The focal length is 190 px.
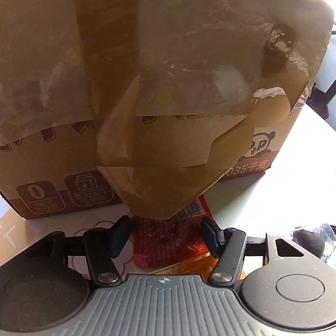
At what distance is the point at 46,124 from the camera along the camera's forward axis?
84mm

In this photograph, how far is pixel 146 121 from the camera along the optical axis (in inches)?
3.99

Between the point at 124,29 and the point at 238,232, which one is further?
the point at 238,232

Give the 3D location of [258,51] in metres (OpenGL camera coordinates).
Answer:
(0.052, 0.067, -0.087)

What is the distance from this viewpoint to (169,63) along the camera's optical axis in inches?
3.18

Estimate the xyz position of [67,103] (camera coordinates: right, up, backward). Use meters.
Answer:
(-0.048, 0.031, -0.080)

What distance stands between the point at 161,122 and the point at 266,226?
14.8 centimetres

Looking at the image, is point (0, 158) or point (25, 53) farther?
point (0, 158)

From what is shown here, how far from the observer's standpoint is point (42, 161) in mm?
99

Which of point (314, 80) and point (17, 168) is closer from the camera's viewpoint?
point (17, 168)

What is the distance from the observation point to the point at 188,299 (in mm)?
49

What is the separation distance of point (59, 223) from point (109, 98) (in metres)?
0.13

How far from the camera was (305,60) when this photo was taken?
0.10 meters

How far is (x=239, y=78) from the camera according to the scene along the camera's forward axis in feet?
0.32

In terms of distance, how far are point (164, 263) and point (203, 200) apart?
6.6cm

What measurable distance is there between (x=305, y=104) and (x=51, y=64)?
569 mm

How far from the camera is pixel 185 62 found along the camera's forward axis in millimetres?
83
